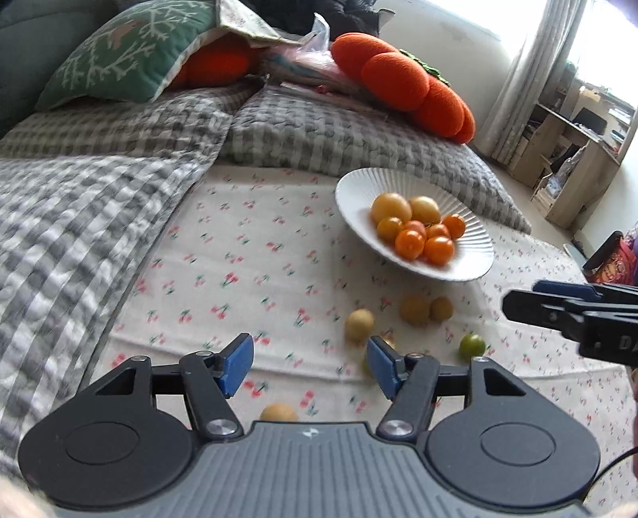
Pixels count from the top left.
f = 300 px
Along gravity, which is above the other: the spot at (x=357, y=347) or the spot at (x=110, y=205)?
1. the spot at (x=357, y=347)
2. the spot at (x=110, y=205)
2
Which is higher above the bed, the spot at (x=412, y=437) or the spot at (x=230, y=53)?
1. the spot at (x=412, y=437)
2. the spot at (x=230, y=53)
1
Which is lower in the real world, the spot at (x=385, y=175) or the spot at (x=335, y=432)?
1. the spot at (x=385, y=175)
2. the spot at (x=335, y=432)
1
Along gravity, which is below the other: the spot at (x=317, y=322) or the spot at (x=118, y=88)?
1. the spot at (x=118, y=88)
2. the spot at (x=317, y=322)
2
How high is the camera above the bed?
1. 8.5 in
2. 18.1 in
1
